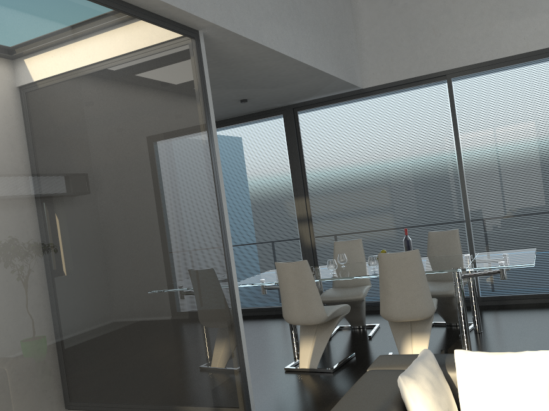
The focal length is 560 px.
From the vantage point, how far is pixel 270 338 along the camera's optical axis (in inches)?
243

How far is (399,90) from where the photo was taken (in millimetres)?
6617

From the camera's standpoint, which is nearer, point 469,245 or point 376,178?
point 469,245

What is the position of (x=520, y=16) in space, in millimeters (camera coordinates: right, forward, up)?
(2628, 5985, 2015)

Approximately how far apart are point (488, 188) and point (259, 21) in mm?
3330

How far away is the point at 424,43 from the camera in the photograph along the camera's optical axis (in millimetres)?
6436

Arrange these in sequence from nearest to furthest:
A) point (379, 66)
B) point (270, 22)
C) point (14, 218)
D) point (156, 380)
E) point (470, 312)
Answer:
point (14, 218)
point (156, 380)
point (270, 22)
point (470, 312)
point (379, 66)

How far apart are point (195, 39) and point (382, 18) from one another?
3520mm

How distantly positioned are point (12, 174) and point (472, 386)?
2.08 metres

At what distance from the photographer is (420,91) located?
21.4 feet

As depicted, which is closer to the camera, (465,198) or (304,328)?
(304,328)

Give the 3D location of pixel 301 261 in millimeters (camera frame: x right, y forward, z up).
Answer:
(226, 4643, -465)

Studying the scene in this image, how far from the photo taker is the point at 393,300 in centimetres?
439

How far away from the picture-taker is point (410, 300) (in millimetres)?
4359

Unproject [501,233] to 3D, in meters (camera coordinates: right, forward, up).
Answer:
(2.52, 6.18, -0.31)

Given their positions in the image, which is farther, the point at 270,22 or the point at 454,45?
the point at 454,45

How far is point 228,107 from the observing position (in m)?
6.85

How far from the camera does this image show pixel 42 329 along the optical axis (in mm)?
2422

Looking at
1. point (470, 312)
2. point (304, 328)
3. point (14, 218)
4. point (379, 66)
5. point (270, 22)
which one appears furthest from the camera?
point (379, 66)

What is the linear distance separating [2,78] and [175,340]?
1656mm

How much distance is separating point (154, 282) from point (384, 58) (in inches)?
180

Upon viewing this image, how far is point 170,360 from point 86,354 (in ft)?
2.08

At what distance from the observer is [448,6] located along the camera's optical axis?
630 centimetres
